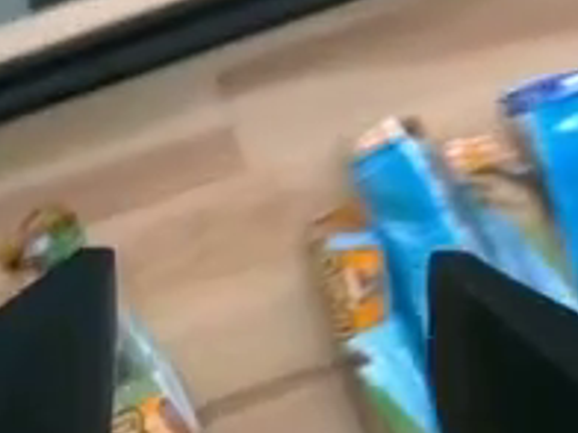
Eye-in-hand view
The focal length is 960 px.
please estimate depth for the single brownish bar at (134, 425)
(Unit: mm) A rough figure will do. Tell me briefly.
Approximately 346 millimeters.
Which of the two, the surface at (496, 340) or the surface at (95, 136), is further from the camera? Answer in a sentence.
I think the surface at (95, 136).
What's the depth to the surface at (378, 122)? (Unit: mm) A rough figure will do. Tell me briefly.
394 millimeters or so.
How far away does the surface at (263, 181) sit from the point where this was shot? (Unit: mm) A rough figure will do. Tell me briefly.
388 millimeters from the camera.
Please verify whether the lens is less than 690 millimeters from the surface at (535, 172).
yep
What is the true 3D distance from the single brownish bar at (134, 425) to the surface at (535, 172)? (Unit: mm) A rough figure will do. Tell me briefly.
About 180 millimeters.
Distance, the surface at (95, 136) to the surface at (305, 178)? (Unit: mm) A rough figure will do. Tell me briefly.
approx 87 millimeters
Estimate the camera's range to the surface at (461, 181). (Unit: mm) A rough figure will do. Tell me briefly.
Maybe 374 millimeters.
